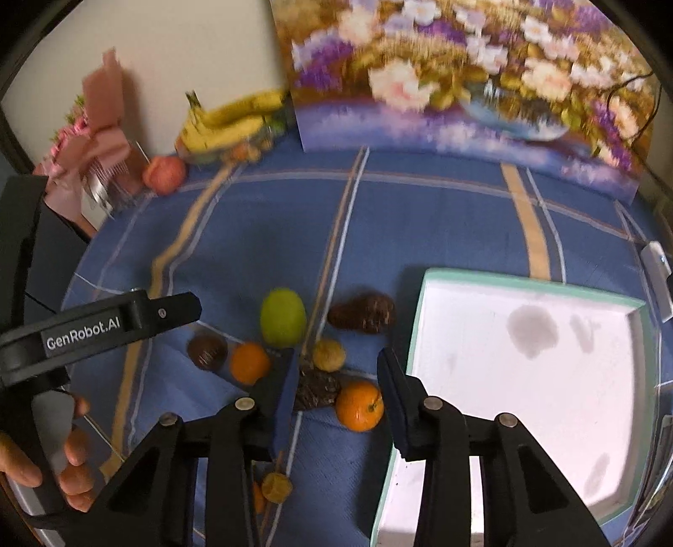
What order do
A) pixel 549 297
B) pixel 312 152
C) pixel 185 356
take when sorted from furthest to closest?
pixel 312 152, pixel 185 356, pixel 549 297

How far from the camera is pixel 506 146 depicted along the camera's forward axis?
25.0 cm

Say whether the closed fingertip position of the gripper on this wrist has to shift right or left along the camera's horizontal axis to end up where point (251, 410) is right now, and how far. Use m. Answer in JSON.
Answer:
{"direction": "left", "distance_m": 0.028}

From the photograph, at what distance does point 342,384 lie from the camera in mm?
195

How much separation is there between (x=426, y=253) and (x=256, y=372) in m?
0.18

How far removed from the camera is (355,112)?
0.28 m

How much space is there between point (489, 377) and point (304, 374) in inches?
5.76

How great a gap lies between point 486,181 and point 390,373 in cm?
28.1

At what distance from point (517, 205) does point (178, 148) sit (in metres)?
0.56

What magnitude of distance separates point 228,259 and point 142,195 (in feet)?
1.23

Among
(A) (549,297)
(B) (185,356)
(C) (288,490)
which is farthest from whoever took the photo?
(B) (185,356)

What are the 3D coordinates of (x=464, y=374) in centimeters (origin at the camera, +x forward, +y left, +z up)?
(17.6, -10.1, -6.7)

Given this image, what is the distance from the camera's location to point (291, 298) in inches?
8.16

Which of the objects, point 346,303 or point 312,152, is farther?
point 312,152

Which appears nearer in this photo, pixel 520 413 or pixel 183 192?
pixel 520 413

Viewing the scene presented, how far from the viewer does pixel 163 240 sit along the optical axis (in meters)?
0.32

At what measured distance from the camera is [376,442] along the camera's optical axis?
0.555 ft

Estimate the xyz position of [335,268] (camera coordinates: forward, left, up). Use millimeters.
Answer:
(241, 0, 19)

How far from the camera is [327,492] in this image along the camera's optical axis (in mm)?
155

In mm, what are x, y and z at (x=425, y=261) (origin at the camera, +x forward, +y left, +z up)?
(225, -82, 25)

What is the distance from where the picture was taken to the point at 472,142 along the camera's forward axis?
0.27m

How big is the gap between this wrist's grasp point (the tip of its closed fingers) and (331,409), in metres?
0.08

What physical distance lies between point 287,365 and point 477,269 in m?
0.19

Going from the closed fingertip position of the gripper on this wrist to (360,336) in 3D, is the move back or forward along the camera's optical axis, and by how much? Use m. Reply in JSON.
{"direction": "forward", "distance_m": 0.080}

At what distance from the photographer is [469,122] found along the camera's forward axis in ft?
0.81

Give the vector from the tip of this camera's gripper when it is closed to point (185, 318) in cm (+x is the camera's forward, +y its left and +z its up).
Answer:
(0.7, 9.1, 1.8)

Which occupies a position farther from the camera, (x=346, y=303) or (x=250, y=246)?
(x=250, y=246)
